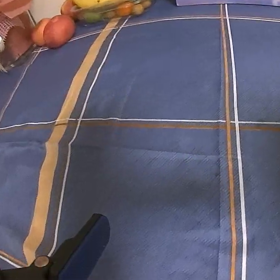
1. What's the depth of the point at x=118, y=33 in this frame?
378 mm
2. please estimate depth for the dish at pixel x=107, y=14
418 mm
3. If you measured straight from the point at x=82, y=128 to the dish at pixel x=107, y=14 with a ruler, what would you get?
293 mm
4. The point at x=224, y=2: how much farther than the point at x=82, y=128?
66 mm
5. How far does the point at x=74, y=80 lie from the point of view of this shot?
341 mm
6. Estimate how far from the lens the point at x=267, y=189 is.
172 mm
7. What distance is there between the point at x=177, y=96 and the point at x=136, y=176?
108 mm
